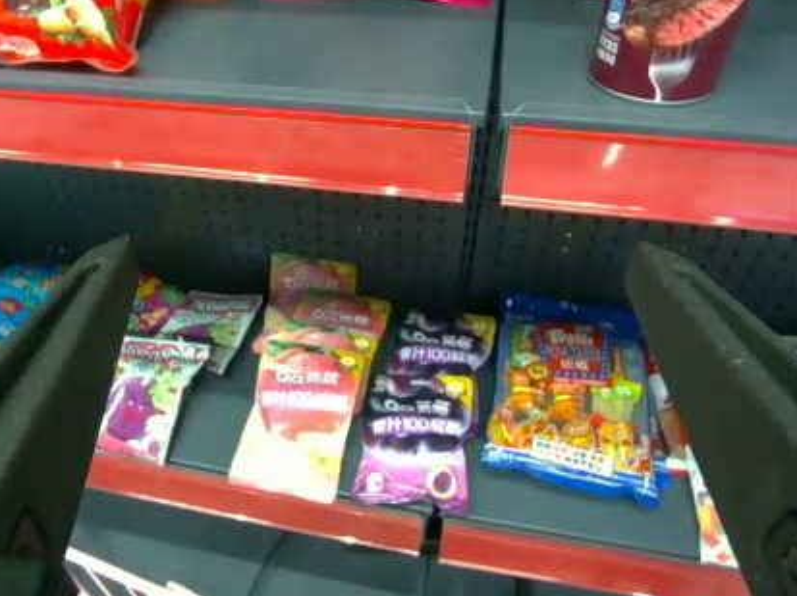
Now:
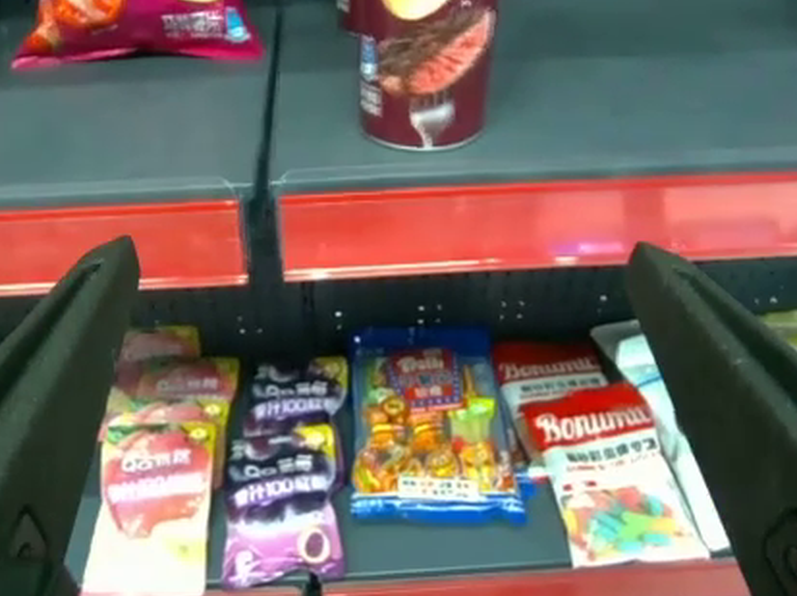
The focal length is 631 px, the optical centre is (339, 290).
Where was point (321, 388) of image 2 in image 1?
[466, 343]
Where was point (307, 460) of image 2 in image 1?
[445, 405]
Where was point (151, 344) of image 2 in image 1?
[312, 275]
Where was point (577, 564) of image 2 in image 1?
[705, 559]
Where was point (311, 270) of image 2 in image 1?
[525, 198]
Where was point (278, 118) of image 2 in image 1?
[508, 60]
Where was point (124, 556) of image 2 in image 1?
[268, 452]
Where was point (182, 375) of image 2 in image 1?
[336, 308]
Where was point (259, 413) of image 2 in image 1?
[404, 355]
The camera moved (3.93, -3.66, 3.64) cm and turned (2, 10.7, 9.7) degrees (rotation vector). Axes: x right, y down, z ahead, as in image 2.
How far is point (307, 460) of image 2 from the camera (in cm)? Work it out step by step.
Match in image 1: (445, 405)
Lens distortion: small
With the camera's turn undone = (445, 405) rotated by (-2, -10.7, -9.7) degrees = (346, 416)
Parallax in y = 416 - 460 = -44 px
Pixels from centre = 416 - 290 = 126 px
Depth = (focal length · move down - pixels from centre · move ahead) / parallax = (631 · (-3.66) - 126 · 3.64) / (-44) = (-2309.46 - 458.64) / (-44) = -2768.1 / (-44) = 62.9 cm
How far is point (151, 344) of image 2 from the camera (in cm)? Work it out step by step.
Match in image 1: (312, 275)
Lens distortion: small
With the camera's turn undone = (312, 275) rotated by (-2, -10.7, -9.7) degrees = (192, 312)
Parallax in x = 192 - 151 = 41 px
Pixels from centre = 192 - 339 = -147 px
Depth = (focal length · move right - pixels from centre · move ahead) / parallax = (631 · 3.93 - (-147) · 3.64) / 41 = (2479.83 - (-535.08)) / 41 = 3014.91 / 41 = 73.5 cm
